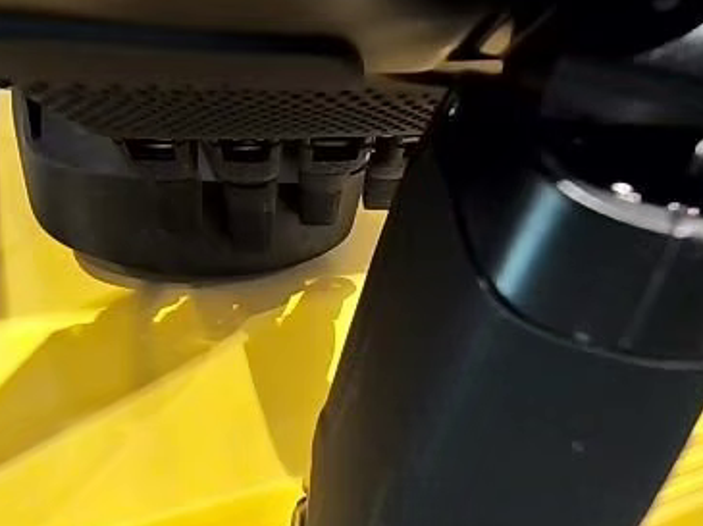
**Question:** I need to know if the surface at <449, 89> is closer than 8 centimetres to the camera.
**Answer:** Yes.

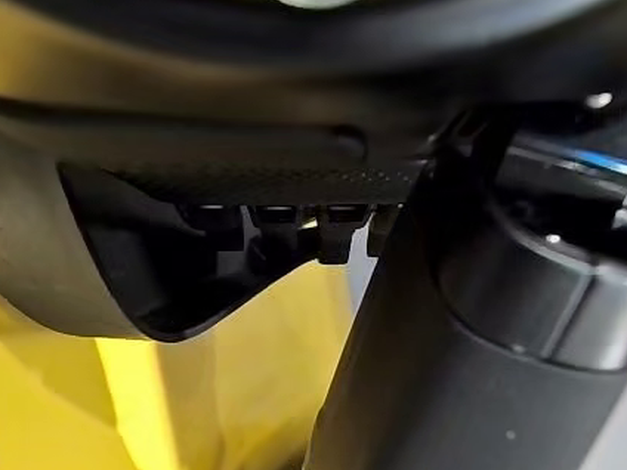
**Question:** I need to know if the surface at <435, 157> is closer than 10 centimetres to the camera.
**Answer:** Yes.

